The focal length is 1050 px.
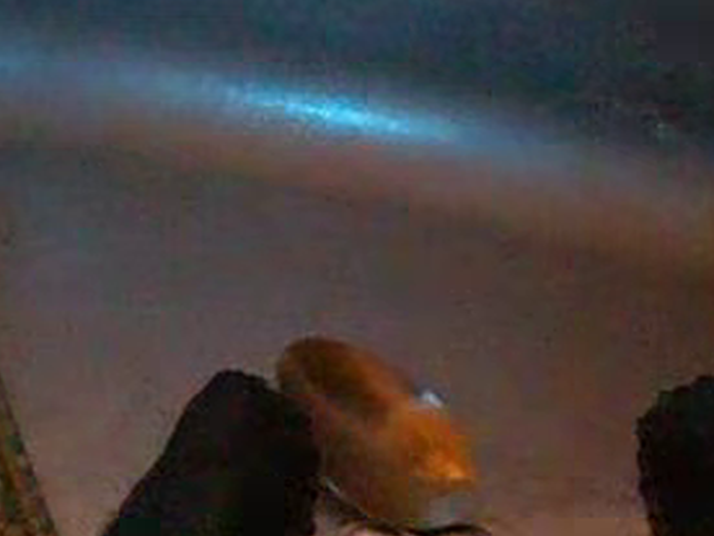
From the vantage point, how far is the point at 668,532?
93 mm

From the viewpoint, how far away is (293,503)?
0.298 feet

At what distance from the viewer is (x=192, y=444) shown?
0.281 ft

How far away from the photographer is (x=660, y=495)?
0.305 ft

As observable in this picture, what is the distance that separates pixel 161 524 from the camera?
0.074m

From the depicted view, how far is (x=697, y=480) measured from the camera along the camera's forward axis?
0.087m
